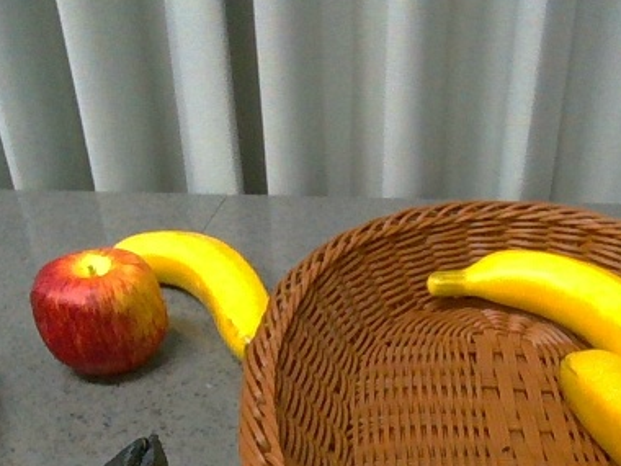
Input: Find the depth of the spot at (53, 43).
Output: approx. 64.3 cm
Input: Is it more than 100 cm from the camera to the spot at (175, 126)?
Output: no
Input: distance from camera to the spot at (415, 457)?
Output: approx. 29.2 cm
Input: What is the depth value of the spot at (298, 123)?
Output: approx. 63.0 cm
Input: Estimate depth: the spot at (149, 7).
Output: approx. 63.6 cm
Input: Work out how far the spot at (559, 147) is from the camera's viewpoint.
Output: approx. 64.0 cm
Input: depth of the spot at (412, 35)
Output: approx. 57.8 cm
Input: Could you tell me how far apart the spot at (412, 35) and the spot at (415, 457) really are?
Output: approx. 39.9 cm
